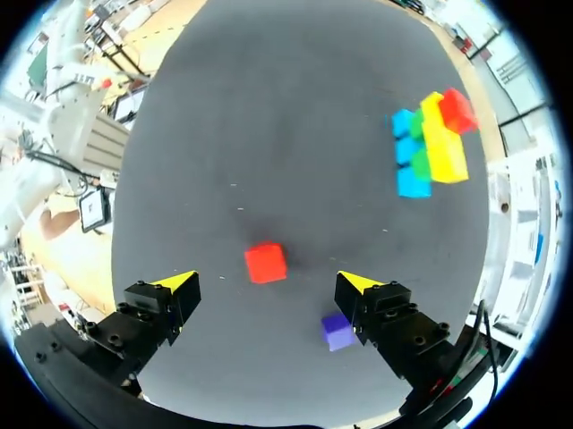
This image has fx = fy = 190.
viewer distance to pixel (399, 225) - 19.1 cm
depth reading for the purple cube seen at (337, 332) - 15.6 cm
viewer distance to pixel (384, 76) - 20.2 cm
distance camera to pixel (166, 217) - 19.3 cm
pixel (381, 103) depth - 19.9 cm
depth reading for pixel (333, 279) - 18.9 cm
